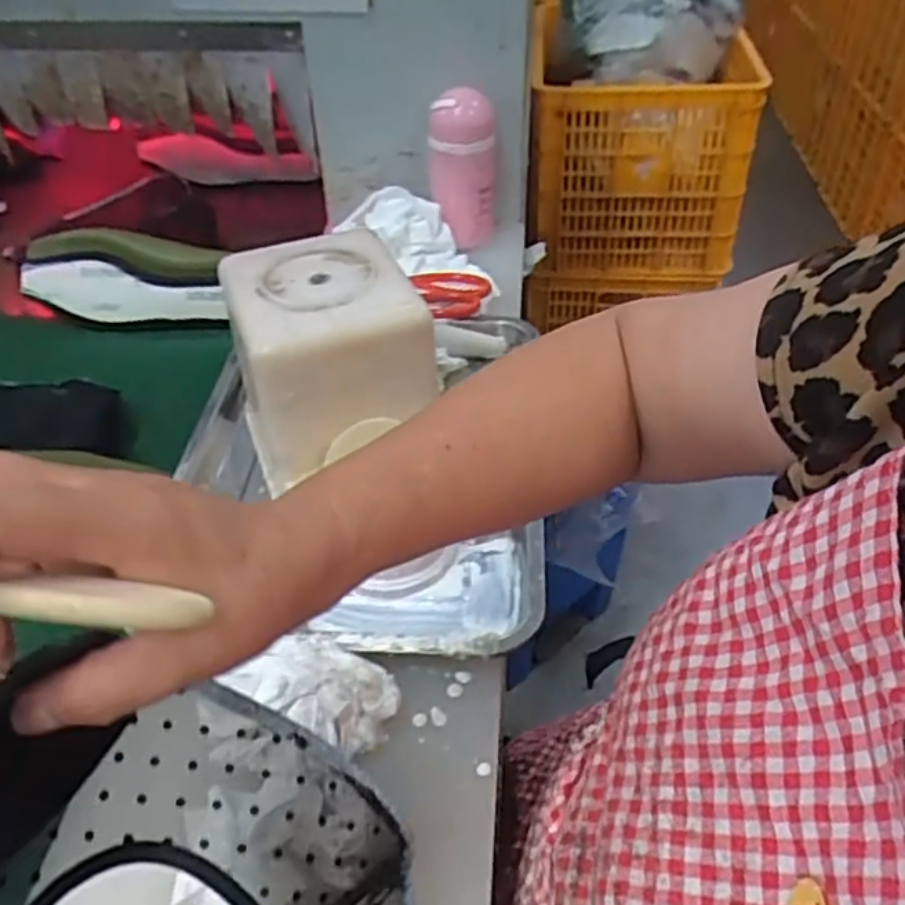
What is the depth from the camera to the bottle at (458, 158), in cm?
89.2
